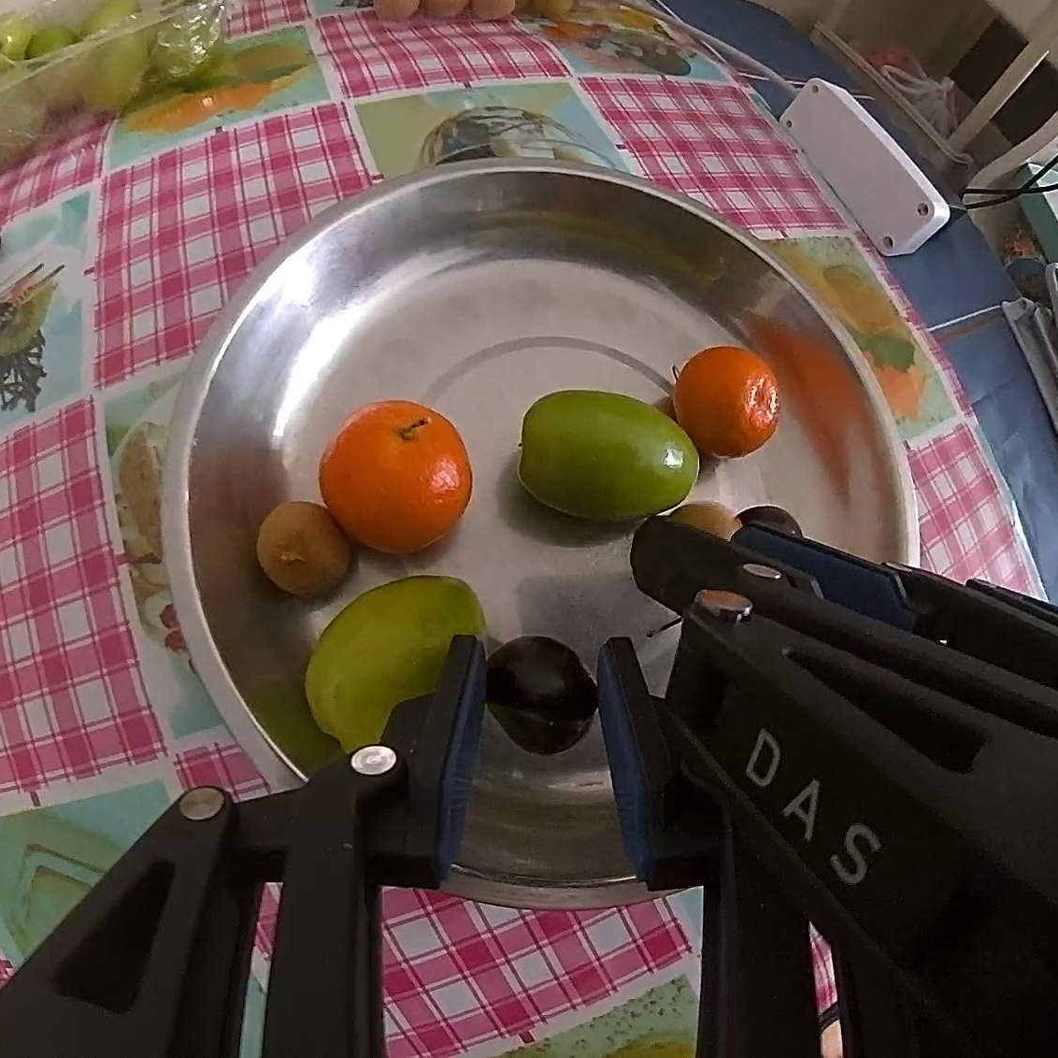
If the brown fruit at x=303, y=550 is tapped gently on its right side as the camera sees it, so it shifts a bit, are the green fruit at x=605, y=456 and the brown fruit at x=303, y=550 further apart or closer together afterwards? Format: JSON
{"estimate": "further apart"}
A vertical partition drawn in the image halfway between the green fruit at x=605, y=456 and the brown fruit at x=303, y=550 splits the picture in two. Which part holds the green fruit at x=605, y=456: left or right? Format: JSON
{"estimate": "right"}
